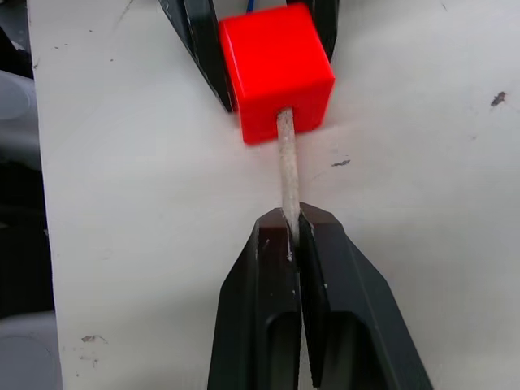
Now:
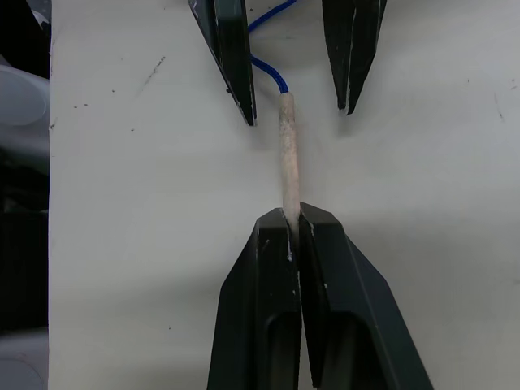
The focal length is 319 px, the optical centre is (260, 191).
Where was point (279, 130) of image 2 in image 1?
hidden
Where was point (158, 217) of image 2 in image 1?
[150, 131]
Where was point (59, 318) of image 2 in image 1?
[66, 230]
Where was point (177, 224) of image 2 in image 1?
[169, 135]
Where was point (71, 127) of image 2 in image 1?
[59, 69]
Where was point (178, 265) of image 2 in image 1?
[173, 169]
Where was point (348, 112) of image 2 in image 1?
moved
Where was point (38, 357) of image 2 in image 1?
[47, 334]
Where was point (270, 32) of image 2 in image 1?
out of view
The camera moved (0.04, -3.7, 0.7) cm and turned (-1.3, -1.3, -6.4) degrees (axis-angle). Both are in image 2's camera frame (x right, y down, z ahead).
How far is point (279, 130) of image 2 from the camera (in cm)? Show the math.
Same point in image 1: hidden, so can't triangulate
Depth by eye ≈ 10.9 cm
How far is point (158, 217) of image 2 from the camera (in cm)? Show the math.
Same point in image 1: (150, 131)
Lens distortion: small
Corrected for the turn = (150, 131) rotated by (1.3, 1.3, 6.4) degrees = (165, 112)
Parallax in y = 112 − 217 = -105 px
Pixels from centre = 112 − 191 = -79 px
Depth = (focal length × move down − pixels from centre × move ahead) / parallax = (319 × (-3.7) − (-79) × 0.7) / (-105) = (-1180.3 − (-55.3)) / (-105) = -1125 / (-105) = 10.7 cm
